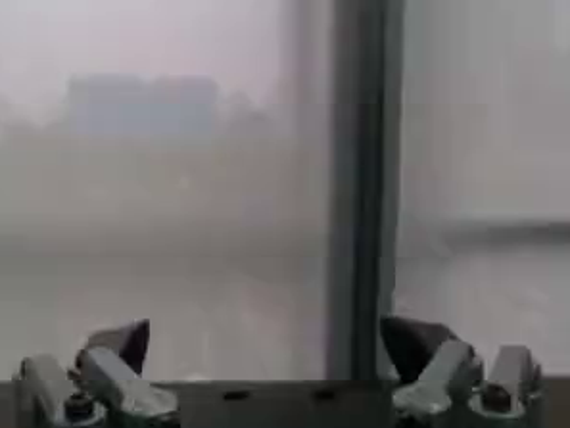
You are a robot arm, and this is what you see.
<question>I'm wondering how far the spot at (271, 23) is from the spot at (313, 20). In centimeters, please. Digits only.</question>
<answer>4.7</answer>
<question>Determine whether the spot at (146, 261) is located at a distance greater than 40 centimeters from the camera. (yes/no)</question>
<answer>yes</answer>
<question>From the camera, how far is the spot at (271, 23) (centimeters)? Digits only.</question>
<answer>68.6</answer>
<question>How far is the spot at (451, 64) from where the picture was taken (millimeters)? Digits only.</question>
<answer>723</answer>
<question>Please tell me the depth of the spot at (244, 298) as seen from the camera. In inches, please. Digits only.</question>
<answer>28.5</answer>
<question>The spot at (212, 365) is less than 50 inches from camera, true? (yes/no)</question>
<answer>yes</answer>
